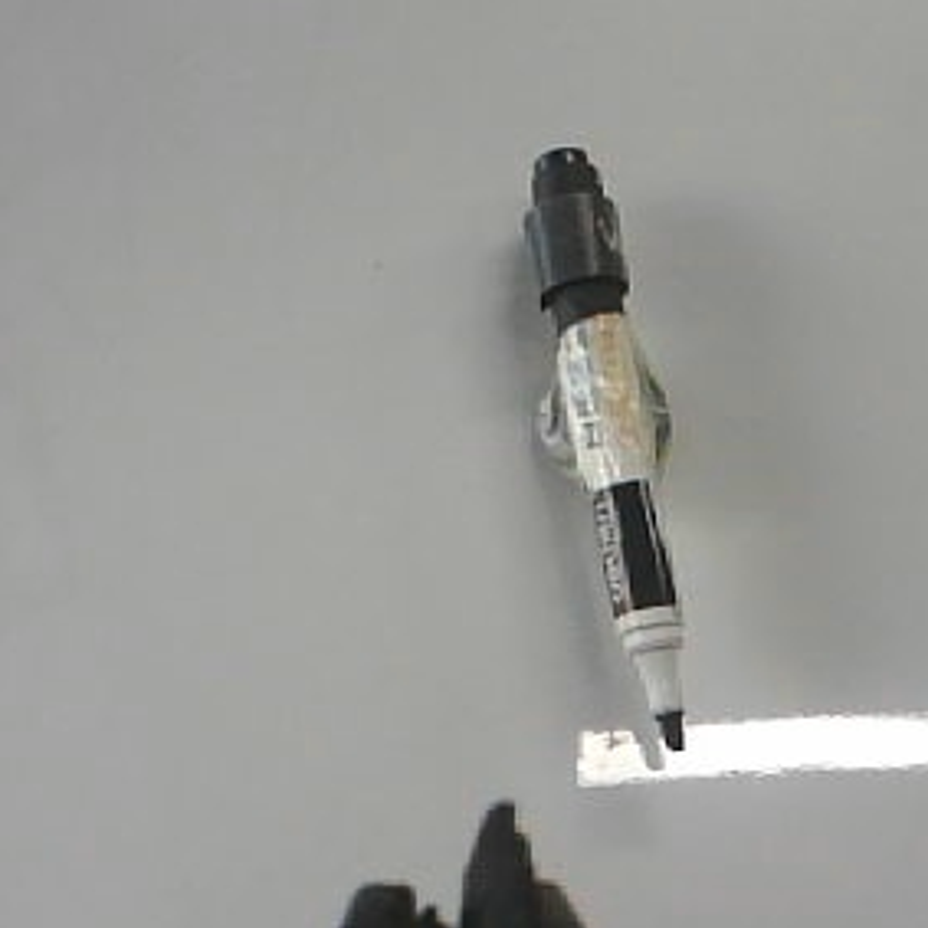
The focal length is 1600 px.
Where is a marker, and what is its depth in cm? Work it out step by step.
Pixel: (605, 411)
Edges: (582, 153), (623, 646)
Apparent size = √((623 − 582)² + (646 − 153)²) = 495 px
Actual size ≈ 11.0 cm
Distance from the camera = focal length × actual size / apparent size = 1600 × 11.0 / 495 = 35.6 cm
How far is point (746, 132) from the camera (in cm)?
38.5
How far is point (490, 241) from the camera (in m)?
0.38
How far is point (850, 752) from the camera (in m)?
0.36
